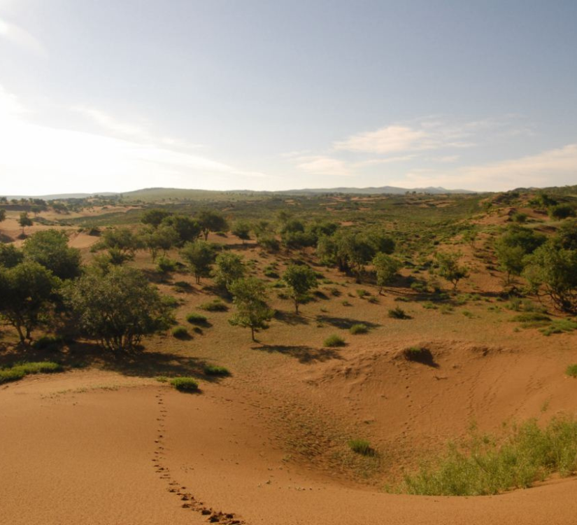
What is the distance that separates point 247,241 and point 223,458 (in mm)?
63345

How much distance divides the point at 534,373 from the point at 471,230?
5831 centimetres

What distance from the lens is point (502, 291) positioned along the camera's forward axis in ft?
138

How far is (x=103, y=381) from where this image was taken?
63.5ft

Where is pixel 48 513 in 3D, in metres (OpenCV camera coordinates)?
(-5.44, 5.69, 7.66)

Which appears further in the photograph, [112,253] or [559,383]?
[112,253]

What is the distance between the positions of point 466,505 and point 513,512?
1.16m

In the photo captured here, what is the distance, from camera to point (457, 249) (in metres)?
59.2

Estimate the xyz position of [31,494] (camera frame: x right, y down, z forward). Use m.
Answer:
(-6.36, 5.74, 8.37)

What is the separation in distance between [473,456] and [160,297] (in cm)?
2446

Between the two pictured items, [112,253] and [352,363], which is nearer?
[352,363]

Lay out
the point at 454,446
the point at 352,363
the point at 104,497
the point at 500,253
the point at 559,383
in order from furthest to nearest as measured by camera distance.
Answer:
the point at 500,253 → the point at 352,363 → the point at 559,383 → the point at 454,446 → the point at 104,497

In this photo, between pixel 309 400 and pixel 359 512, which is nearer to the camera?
pixel 359 512

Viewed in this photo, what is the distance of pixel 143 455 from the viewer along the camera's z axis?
1162 cm

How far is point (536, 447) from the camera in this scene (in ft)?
37.2

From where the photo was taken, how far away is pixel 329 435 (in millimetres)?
16938

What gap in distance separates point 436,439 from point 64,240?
170 feet

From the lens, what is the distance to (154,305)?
26562 millimetres

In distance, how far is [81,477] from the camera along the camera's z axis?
30.7ft

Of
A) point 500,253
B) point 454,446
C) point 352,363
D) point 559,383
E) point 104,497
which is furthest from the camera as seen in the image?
point 500,253

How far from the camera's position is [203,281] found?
158 ft

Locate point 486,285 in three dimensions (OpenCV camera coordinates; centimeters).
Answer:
(2623, 301, 4475)

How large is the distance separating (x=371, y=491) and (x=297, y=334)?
65.4 ft
